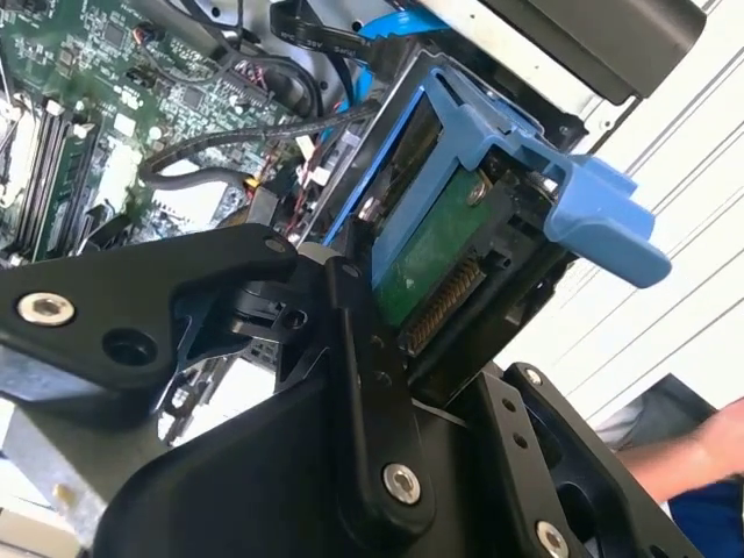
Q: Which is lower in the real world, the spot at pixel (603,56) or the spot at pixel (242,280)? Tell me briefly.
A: The spot at pixel (603,56) is lower.
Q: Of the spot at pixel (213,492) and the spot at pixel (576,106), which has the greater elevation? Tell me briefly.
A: The spot at pixel (213,492) is higher.
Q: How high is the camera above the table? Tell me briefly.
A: The camera is at 33.6 centimeters.
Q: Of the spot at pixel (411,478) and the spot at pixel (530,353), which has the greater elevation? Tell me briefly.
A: It's the spot at pixel (411,478).
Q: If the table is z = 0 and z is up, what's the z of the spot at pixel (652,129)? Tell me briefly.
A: Its height is 0.0 centimeters.
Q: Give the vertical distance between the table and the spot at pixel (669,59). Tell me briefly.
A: Its height is 16.4 centimeters.
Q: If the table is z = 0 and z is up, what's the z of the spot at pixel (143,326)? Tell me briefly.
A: Its height is 28.2 centimeters.
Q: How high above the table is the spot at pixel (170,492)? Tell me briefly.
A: Its height is 30.3 centimeters.
